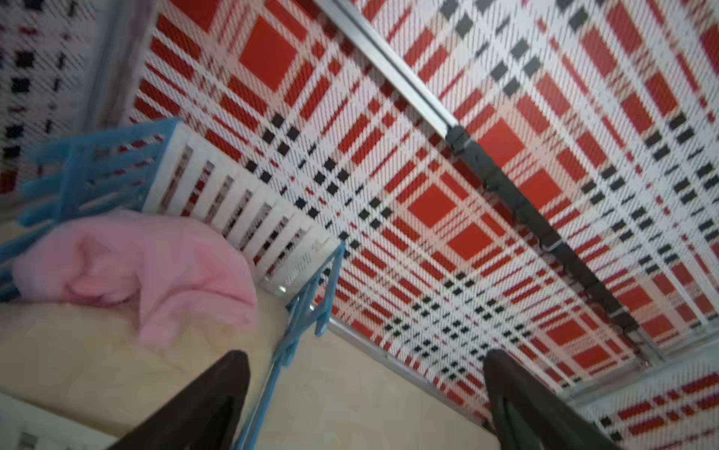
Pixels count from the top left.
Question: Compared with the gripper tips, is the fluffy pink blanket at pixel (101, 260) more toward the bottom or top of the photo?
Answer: top

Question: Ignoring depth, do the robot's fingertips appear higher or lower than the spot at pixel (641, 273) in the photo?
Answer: lower

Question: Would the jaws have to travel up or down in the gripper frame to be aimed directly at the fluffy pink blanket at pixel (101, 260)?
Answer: down

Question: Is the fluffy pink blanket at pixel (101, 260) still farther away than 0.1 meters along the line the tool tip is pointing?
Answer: yes

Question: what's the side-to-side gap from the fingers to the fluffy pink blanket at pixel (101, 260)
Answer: left by 253 millimeters

